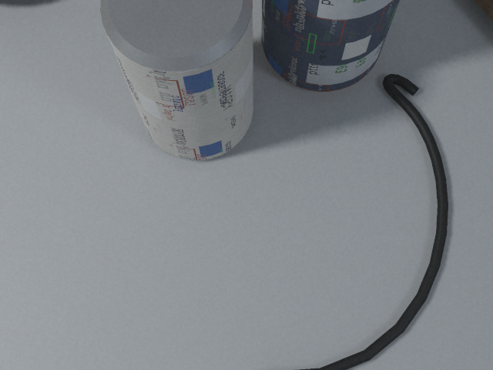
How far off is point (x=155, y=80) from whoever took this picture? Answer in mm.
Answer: 292
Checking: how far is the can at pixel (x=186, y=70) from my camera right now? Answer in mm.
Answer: 281
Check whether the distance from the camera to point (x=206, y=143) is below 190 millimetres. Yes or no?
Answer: no
